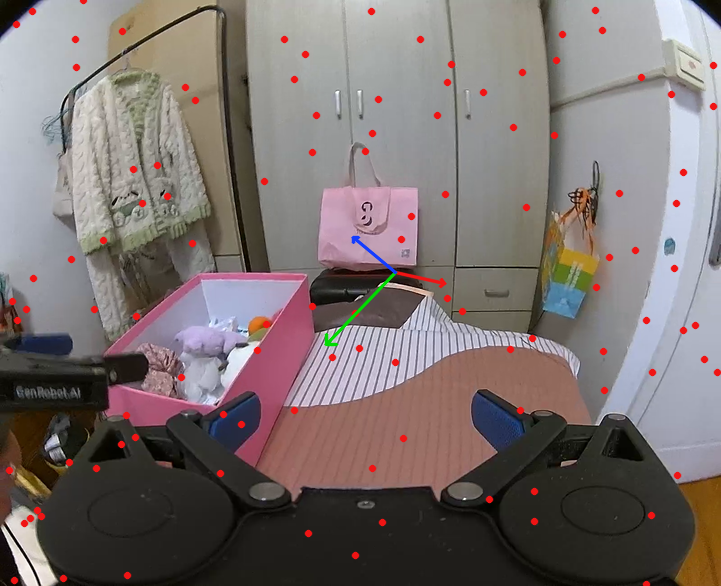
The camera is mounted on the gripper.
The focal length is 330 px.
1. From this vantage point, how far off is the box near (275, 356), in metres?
0.381 metres.
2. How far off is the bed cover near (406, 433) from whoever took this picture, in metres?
0.368 metres.
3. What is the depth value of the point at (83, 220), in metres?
0.731 metres.
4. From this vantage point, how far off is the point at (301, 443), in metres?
0.358 metres.
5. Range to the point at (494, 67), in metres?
0.828 metres.
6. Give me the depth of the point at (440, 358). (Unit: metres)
0.490 metres.
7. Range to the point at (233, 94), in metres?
1.084 metres.
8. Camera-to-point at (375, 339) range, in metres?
0.540 metres.
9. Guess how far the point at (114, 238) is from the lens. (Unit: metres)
0.831 metres.
